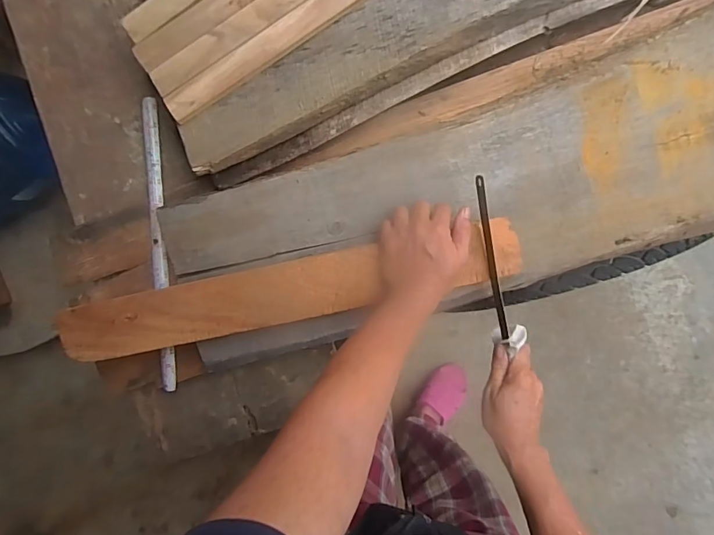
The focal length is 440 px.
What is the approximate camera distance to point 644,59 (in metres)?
0.520

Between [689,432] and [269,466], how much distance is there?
133.4cm

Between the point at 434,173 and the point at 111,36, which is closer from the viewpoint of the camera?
the point at 434,173

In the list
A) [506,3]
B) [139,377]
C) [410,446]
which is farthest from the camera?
[410,446]

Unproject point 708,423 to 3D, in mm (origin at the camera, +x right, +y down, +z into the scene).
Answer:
(920, 407, 1165)

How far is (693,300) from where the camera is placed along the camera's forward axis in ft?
3.750

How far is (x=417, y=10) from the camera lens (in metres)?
0.530

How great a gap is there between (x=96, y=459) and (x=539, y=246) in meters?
1.547

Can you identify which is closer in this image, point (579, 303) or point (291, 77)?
point (291, 77)

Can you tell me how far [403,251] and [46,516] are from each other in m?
1.738

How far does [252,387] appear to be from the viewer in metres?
0.614

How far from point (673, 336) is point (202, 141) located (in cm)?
123.1

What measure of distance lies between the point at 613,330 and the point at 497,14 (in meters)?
0.943

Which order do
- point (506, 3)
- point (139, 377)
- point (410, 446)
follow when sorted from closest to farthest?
point (506, 3) → point (139, 377) → point (410, 446)

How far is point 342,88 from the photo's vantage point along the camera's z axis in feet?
1.745

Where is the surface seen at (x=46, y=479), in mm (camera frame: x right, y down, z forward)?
(-1051, 718, 1508)

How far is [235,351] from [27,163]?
0.885 meters

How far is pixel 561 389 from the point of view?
1.198 metres

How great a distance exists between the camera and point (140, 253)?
0.603 meters

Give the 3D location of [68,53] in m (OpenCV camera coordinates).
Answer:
(-0.395, -0.293, 0.609)

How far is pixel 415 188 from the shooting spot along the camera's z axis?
1.815ft

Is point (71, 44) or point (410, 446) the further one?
point (410, 446)

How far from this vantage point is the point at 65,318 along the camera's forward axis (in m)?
0.545
